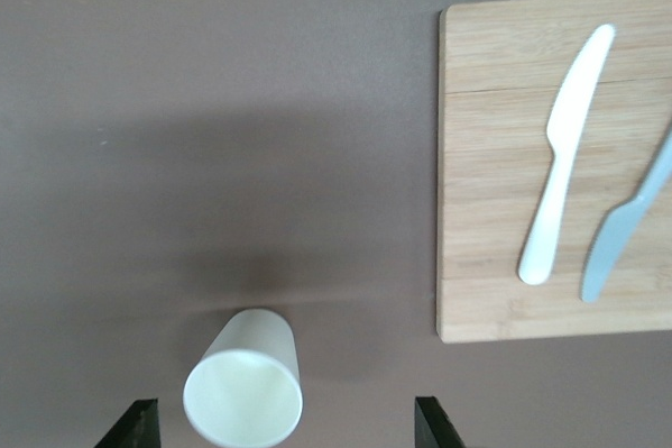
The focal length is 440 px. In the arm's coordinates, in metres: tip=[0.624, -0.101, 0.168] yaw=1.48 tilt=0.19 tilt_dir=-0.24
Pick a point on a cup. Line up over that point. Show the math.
Cup: at (241, 391)
Going straight down, the gripper lands at: (305, 255)
Error right in the image ≈ -0.048 m
Error up in the image ≈ -0.093 m
Image right, in the arm's axes = (cos(yaw), sin(yaw)) = (cos(1.48), sin(1.48)) = (0.091, 0.996)
Image up, in the arm's axes = (-sin(yaw), cos(yaw)) = (-0.996, 0.091)
Move = error right * image right + error up * image up = -0.048 * (0.091, 0.996) + (-0.093) * (-0.996, 0.091) = (0.088, -0.056) m
Target = tip + move = (0.624, -0.101) + (0.088, -0.056) = (0.712, -0.157) m
Distance to move = sqrt(0.088^2 + (-0.056)^2) = 0.104 m
Already lined up (within 0.02 m)? 0.104 >= 0.02, so no
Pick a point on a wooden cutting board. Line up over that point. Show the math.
Wooden cutting board: at (508, 53)
Going straight down, the gripper lands at: (305, 255)
Error right in the image ≈ 0.134 m
Error up in the image ≈ 0.140 m
Image right, in the arm's axes = (cos(yaw), sin(yaw)) = (cos(1.48), sin(1.48)) = (0.091, 0.996)
Image up, in the arm's axes = (-sin(yaw), cos(yaw)) = (-0.996, 0.091)
Move = error right * image right + error up * image up = 0.134 * (0.091, 0.996) + 0.140 * (-0.996, 0.091) = (-0.127, 0.146) m
Target = tip + move = (0.624, -0.101) + (-0.127, 0.146) = (0.497, 0.045) m
Distance to move = sqrt((-0.127)^2 + 0.146^2) = 0.194 m
Already lined up (within 0.02 m)? 0.194 >= 0.02, so no
